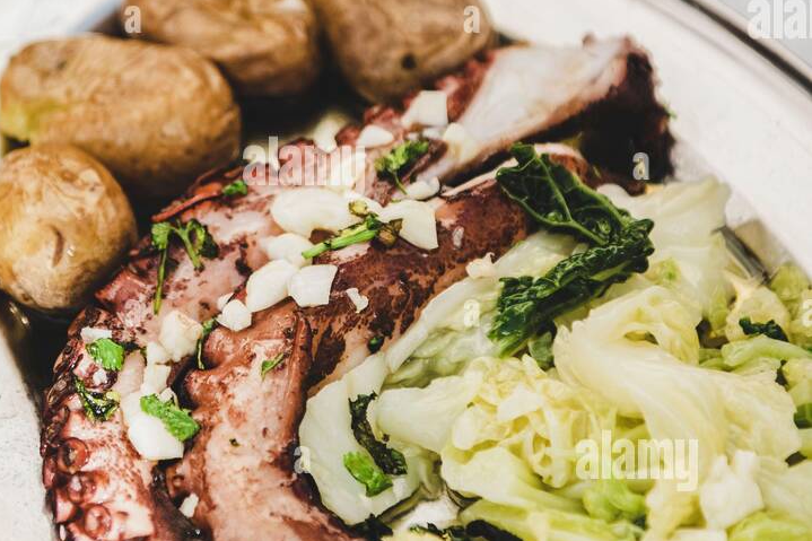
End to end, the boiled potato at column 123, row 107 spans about 6.3cm.
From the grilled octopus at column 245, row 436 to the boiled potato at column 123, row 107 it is 9.6cm.
